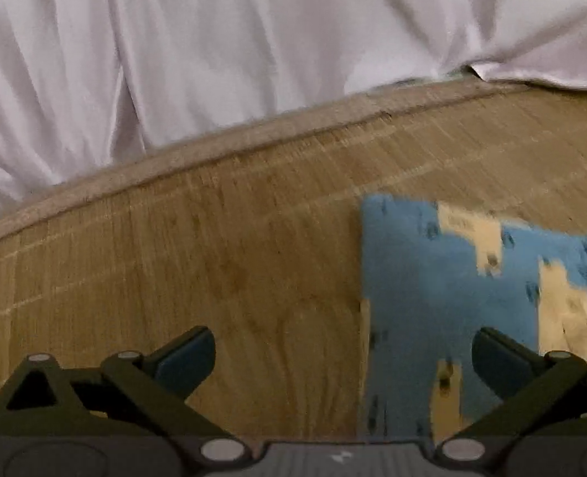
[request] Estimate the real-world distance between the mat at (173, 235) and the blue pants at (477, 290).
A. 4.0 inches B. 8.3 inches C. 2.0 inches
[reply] B. 8.3 inches
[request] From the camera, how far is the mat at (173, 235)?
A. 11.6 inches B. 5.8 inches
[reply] A. 11.6 inches
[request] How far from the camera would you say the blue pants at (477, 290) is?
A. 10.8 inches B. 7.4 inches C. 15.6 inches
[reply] B. 7.4 inches
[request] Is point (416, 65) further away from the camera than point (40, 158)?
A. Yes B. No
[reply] A. Yes
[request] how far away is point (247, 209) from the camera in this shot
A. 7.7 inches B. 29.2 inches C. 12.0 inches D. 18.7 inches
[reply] C. 12.0 inches
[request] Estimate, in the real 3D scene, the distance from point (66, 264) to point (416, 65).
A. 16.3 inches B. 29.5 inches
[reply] A. 16.3 inches
